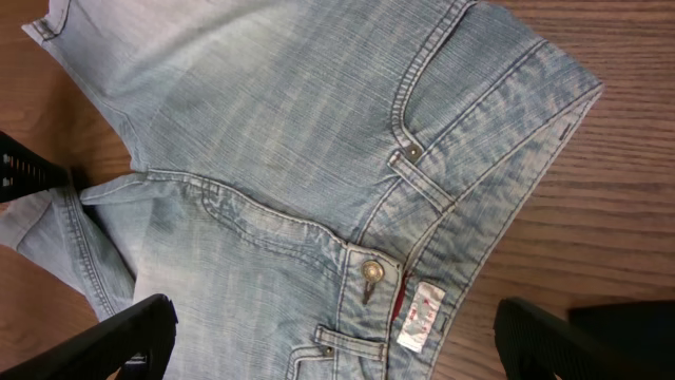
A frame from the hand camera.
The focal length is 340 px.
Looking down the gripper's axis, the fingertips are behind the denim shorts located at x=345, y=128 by 0.188m.
